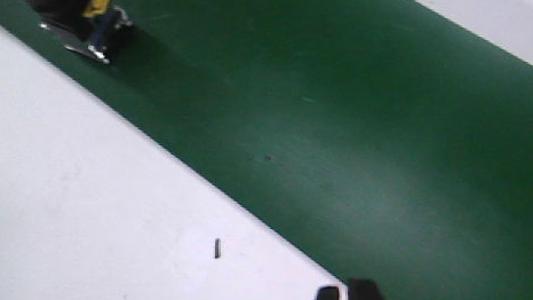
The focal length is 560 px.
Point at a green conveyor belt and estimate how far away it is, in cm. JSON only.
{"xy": [530, 228], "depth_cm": 26.8}
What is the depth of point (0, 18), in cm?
36.3
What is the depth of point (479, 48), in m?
0.298
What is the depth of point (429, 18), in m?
0.308
